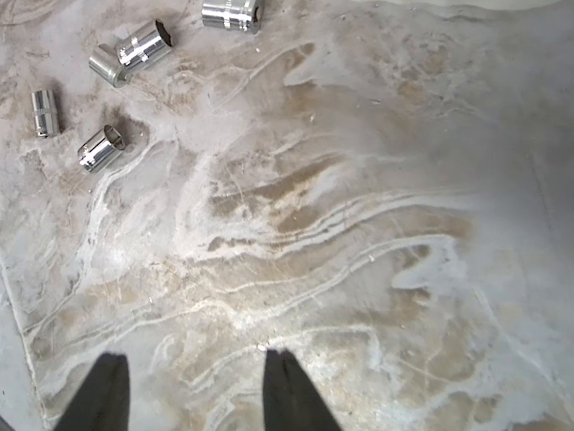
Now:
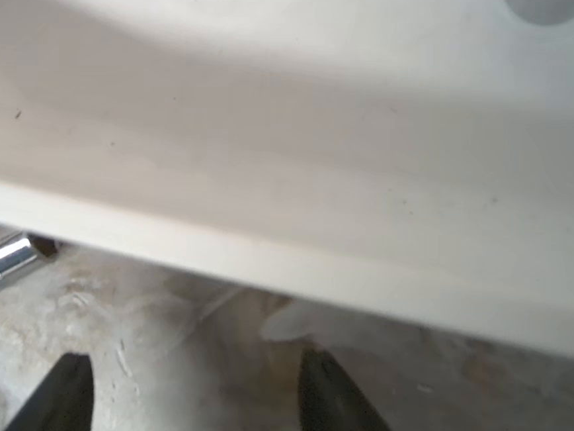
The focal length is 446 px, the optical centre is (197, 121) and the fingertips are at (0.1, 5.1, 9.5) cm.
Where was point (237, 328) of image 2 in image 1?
[271, 80]
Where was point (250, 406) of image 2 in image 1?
[277, 121]
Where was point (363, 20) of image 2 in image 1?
out of view
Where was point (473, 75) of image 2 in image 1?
out of view
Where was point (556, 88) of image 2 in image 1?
out of view
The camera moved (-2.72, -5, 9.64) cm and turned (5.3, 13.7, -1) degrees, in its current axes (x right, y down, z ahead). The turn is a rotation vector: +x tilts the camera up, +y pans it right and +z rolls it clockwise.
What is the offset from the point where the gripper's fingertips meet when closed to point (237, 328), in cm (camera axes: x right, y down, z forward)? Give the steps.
Match in image 1: (271, 80)
Lens distortion: small, but non-square pixels can throw off triangulation
Depth by eye ≈ 12.0 cm
Right of the camera ≈ 1.1 cm
Down from the camera ≈ 5.2 cm
From the fingertips = (right, down, depth) − fingertips = (1.1, 5.2, 12.0) − (0.1, 5.1, 9.5) = (1.0, 0.1, 2.5) cm
Between the fingers? no
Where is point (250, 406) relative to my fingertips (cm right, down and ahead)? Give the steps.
Match in image 1: (277, 121)
Lens distortion: small, but non-square pixels can throw off triangulation
Depth by eye ≈ 11.7 cm
Right of the camera ≈ 1.4 cm
Down from the camera ≈ 7.0 cm
From the fingertips = (right, down, depth) − fingertips = (1.4, 7.0, 11.7) − (0.1, 5.1, 9.5) = (1.3, 1.9, 2.2) cm
Between the fingers? no
